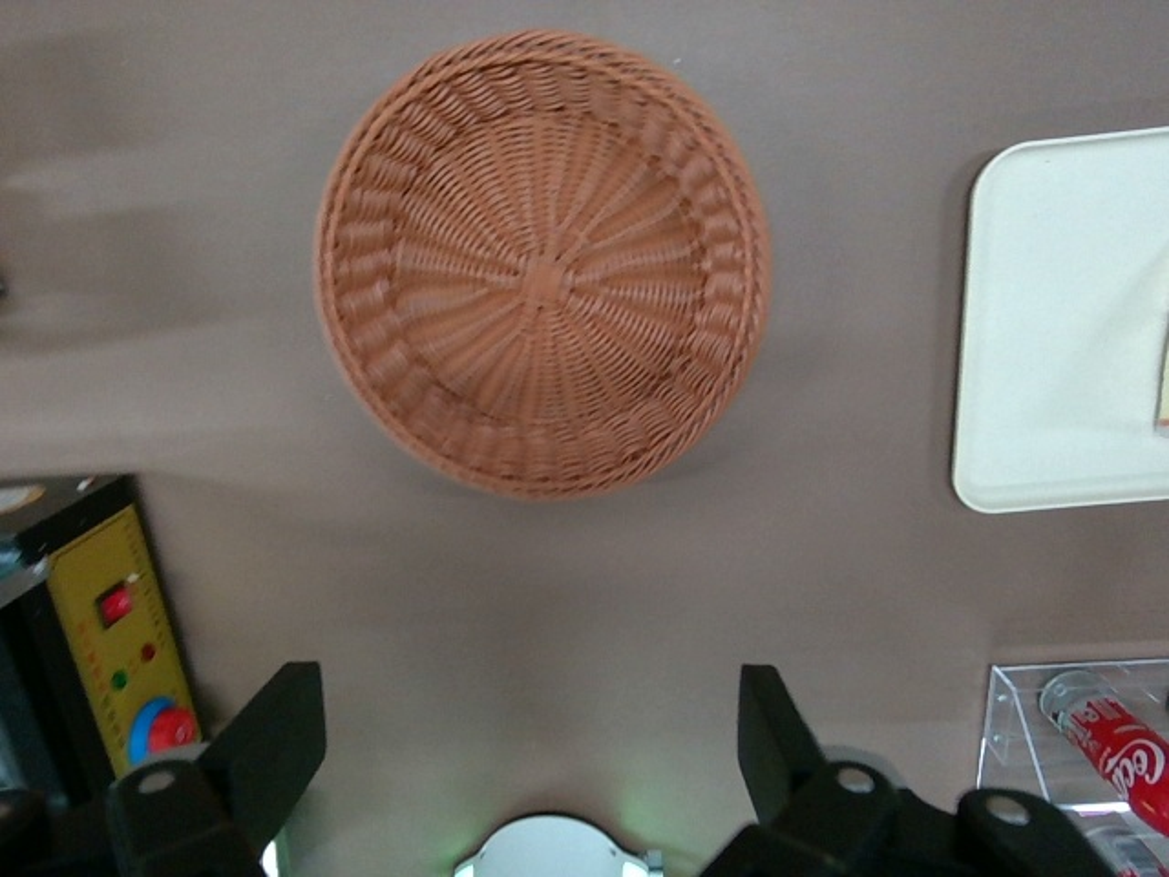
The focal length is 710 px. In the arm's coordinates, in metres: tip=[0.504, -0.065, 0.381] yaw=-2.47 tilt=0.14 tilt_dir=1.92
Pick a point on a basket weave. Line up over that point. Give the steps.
Basket weave: pixel (545, 260)
Where the gripper would land: (591, 371)
Gap right in the image ≈ -0.032 m
Gap up in the image ≈ 0.078 m
Image right, in the arm's axes = (cos(yaw), sin(yaw)) = (cos(-2.47), sin(-2.47)) = (-0.783, -0.622)
Image up, in the arm's axes = (-sin(yaw), cos(yaw)) = (0.622, -0.783)
Move = gap right · image right + gap up · image up = -0.032 · (-0.783, -0.622) + 0.078 · (0.622, -0.783) = (0.074, -0.041) m
Goal = tip + move = (0.504, -0.065) + (0.074, -0.041) = (0.578, -0.106) m
Distance to move = √(0.074² + (-0.041)²) = 0.085 m
Already lined up (within 0.02 m)? 0.085 ≥ 0.02, so no
